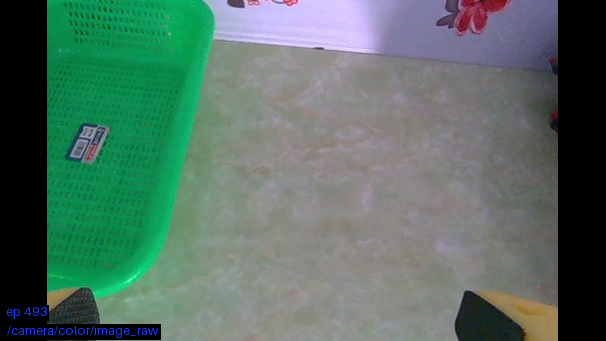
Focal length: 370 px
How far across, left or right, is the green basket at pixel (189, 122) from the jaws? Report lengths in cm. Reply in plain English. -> That's 8.8 centimetres to the left.
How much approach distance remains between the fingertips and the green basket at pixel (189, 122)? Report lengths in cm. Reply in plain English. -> Around 27.1 centimetres forward.
